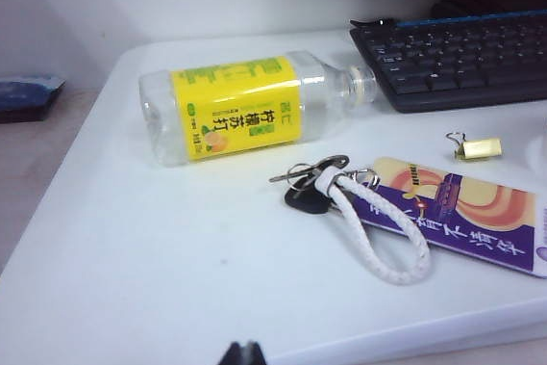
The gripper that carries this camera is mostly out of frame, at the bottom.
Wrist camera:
Operator: Is the yellow clip @ x=484, y=147 on the left or right of the gripper as seen in the photo?
Robot: The yellow clip @ x=484, y=147? right.
Operator: How much approach distance remains between the fingertips and the yellow clip @ x=484, y=147? Report lengths in centimeters.
Robot: I'd say 21 cm.
